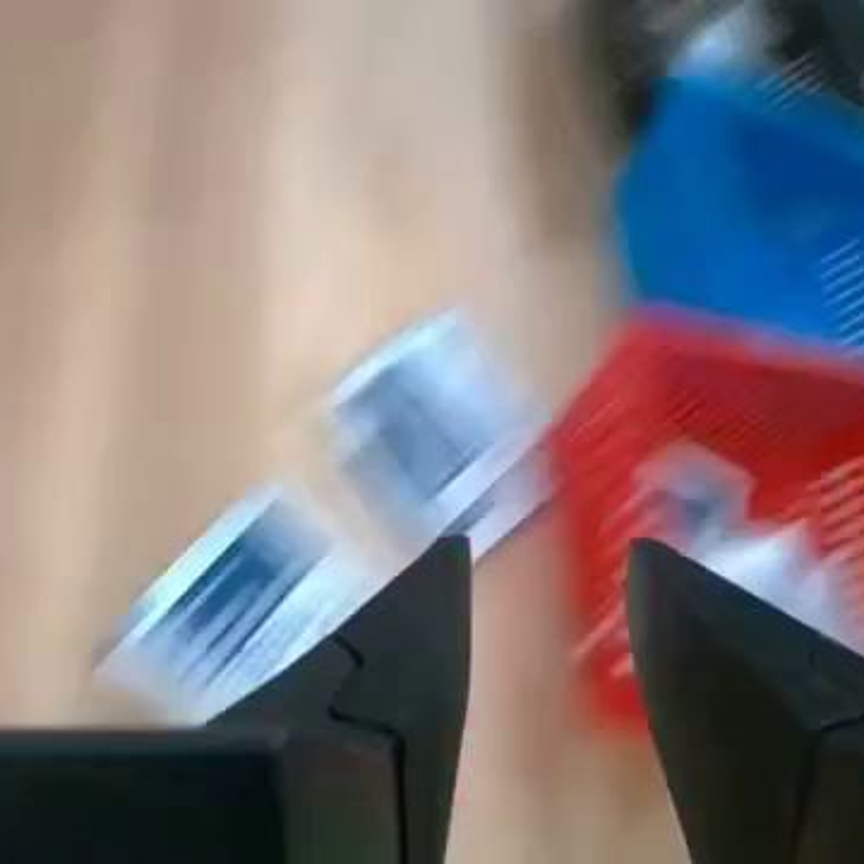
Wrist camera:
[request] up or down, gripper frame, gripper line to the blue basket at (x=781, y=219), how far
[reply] Up 0.022 meters.
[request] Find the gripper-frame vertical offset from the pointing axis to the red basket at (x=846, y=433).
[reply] Down 0.046 meters.
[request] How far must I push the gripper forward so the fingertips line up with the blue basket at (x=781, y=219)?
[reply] 0.277 meters.
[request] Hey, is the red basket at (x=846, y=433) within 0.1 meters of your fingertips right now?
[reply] No.
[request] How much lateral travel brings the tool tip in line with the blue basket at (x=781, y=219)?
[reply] Right 0.130 meters.
